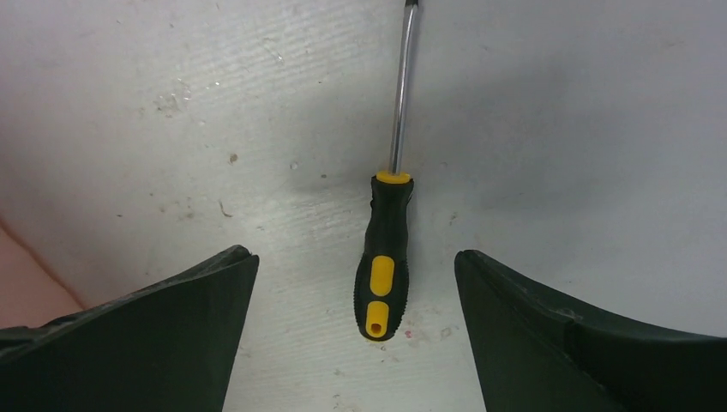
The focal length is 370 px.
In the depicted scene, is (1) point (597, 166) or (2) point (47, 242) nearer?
(1) point (597, 166)

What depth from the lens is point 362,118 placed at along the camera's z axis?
0.512 ft

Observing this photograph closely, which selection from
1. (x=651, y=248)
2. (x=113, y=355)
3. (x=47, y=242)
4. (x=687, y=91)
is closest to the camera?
(x=113, y=355)

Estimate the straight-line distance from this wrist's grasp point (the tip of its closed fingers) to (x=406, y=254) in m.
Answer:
0.031

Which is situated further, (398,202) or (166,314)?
(398,202)

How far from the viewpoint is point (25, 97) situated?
165 mm

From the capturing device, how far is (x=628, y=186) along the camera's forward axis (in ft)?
0.518

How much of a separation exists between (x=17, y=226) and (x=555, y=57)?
271 mm

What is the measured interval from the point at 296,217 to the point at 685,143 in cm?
16.8

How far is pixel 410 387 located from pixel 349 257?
0.321 ft

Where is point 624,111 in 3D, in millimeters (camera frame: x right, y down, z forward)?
(104, -37, 145)

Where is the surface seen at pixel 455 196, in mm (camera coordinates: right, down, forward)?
(43, -4, 167)

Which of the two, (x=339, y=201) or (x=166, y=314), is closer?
(x=166, y=314)

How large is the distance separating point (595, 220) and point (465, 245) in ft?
0.191

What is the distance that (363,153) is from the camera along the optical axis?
163 mm

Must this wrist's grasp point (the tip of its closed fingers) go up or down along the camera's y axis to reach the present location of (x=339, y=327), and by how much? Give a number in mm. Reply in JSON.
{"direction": "down", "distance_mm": 50}

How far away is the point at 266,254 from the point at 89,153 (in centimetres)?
9.6

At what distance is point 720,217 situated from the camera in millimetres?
160

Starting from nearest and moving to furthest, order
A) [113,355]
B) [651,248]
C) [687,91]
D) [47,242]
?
[113,355]
[687,91]
[651,248]
[47,242]

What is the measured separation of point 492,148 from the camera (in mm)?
156

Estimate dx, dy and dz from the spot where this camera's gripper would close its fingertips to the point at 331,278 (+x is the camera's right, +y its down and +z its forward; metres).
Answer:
(-0.012, 0.020, 0.044)

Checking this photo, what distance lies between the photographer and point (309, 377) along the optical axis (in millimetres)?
227

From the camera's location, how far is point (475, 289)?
4.72 inches

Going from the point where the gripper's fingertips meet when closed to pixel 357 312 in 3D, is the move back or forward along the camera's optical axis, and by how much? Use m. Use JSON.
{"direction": "forward", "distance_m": 0.026}

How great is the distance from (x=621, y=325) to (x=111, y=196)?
0.209m

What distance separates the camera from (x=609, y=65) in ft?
0.456

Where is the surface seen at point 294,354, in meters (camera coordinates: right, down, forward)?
(-0.039, 0.088, 0.220)
